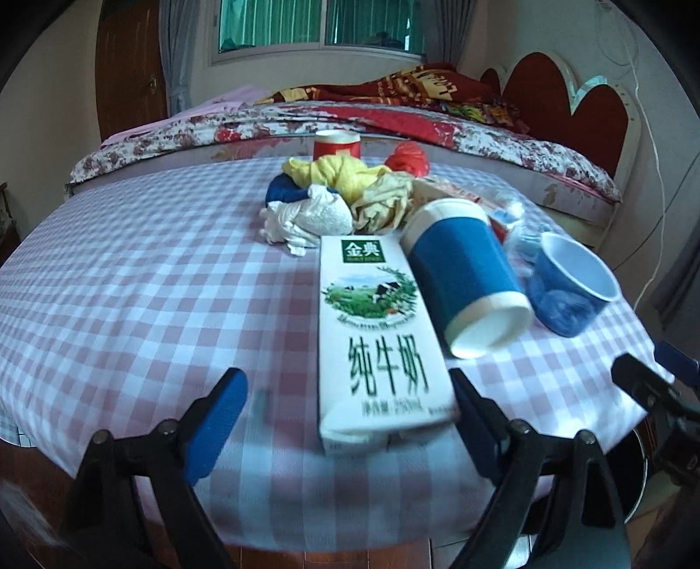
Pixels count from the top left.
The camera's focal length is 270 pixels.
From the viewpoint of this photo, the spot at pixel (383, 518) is 0.086 m away.
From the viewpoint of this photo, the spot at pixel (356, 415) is 0.086 m away.
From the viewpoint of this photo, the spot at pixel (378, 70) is 1.365 m away.
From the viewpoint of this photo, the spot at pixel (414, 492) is 0.094 m away.
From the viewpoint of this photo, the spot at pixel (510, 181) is 0.547 m away.
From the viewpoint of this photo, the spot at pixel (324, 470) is 0.103 m away.
